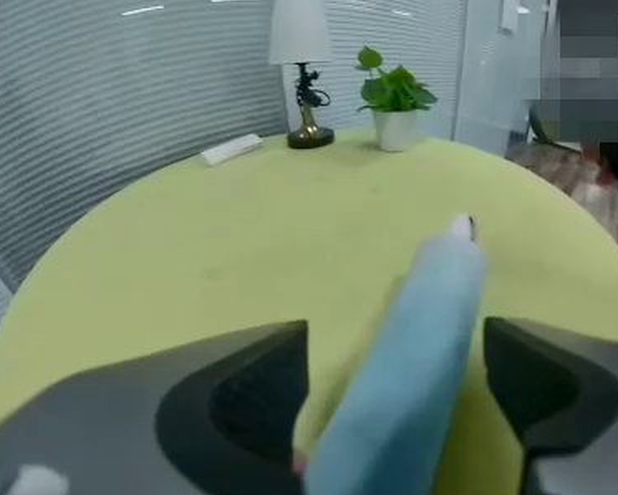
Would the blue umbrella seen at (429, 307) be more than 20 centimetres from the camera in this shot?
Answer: no
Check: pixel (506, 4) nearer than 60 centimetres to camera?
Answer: no
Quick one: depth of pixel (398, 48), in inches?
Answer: 31.9 inches
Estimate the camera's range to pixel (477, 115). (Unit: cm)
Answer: 132.9 centimetres
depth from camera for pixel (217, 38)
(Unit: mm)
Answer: 586 millimetres
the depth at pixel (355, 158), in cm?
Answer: 52.6 centimetres
